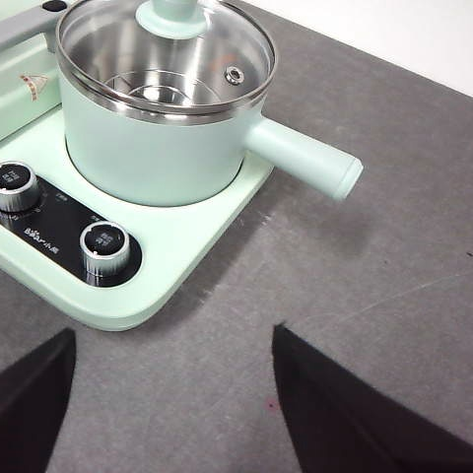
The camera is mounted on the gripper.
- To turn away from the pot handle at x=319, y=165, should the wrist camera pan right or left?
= left
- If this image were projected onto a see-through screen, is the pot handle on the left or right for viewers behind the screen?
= left
